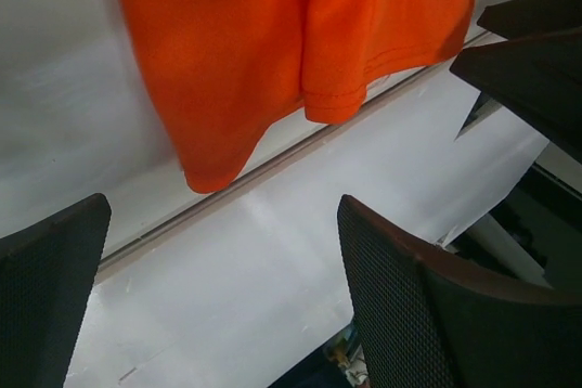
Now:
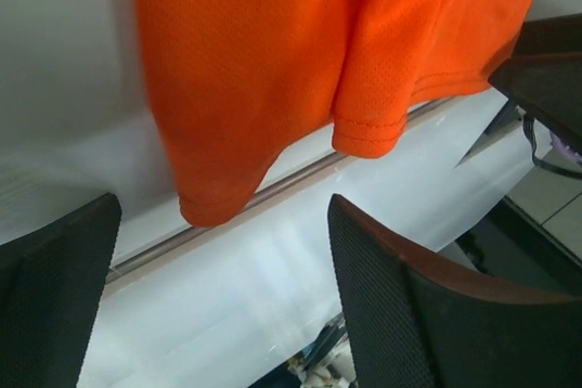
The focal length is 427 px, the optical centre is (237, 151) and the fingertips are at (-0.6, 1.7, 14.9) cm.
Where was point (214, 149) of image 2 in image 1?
[205, 125]
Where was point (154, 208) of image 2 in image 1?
[167, 180]
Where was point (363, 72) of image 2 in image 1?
[317, 53]
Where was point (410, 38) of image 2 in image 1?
[351, 22]
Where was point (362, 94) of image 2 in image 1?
[320, 71]
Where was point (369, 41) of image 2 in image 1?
[317, 28]
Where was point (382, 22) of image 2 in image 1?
[326, 11]
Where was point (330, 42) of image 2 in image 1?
[287, 32]
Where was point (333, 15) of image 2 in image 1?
[286, 10]
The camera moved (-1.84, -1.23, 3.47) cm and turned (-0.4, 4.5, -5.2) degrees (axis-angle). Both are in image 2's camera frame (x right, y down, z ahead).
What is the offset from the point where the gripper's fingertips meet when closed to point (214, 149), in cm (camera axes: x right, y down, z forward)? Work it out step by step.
In image 1: (205, 125)
Lens distortion: small
With the camera's turn undone = (205, 125) rotated by (0.4, -4.5, 5.2) degrees = (174, 117)
Disparity in x = 174 - 214 = -40 px
Pixels from centre = 174 - 237 = -63 px
Depth = (focal length * move right - pixels from centre * move ahead) / disparity = (427 * (-1.84) - (-63) * 3.47) / (-40) = (-785.68 - (-218.61)) / (-40) = -567.07 / (-40) = 14.2 cm
Right of the camera = (x - centre x) * depth / focal length = (214 - 237) * 14.2 / 427 = -0.8 cm
Down from the camera = (y - centre y) * depth / focal length = (149 - 151) * 14.2 / 427 = -0.1 cm
Offset = (right, down, depth) - fingertips = (-0.8, -0.1, 14.2) - (-0.6, 1.7, 14.9) = (-0.2, -1.8, -0.7) cm
Is that point where the fingertips would close? maybe
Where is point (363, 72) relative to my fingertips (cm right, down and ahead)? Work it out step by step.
In image 1: (317, 53)
Lens distortion: small
With the camera's turn undone = (317, 53) rotated by (0.4, -4.5, 5.2) degrees = (291, 57)
Disparity in x = 291 - 363 = -72 px
Pixels from centre = 291 - 237 = 54 px
Depth = (focal length * move right - pixels from centre * move ahead) / disparity = (427 * (-1.84) - 54 * 3.47) / (-72) = (-785.68 - 187.38) / (-72) = -973.06 / (-72) = 13.5 cm
Right of the camera = (x - centre x) * depth / focal length = (363 - 237) * 13.5 / 427 = 4.0 cm
Down from the camera = (y - centre y) * depth / focal length = (72 - 151) * 13.5 / 427 = -2.5 cm
Offset = (right, down, depth) - fingertips = (4.0, -2.5, 13.5) - (-0.6, 1.7, 14.9) = (4.6, -4.2, -1.4) cm
Is that point where the fingertips would close? no
